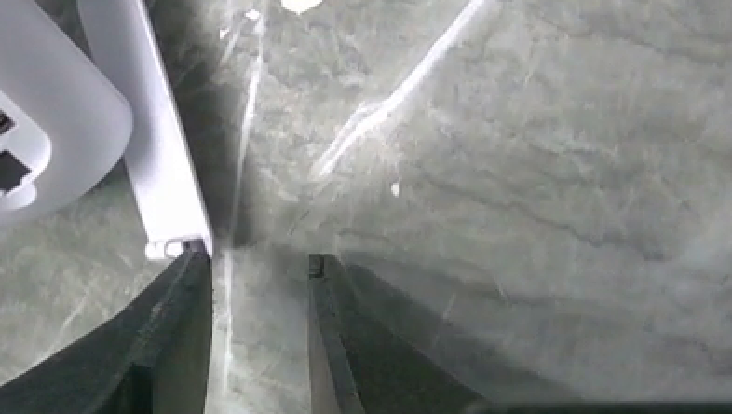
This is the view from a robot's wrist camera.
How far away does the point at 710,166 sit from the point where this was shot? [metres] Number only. 0.122
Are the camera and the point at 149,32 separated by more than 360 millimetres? no
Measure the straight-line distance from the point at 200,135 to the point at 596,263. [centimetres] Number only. 7.8
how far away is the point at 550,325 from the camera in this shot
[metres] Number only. 0.139
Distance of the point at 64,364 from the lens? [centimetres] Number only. 8.9
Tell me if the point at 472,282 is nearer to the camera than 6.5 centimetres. no
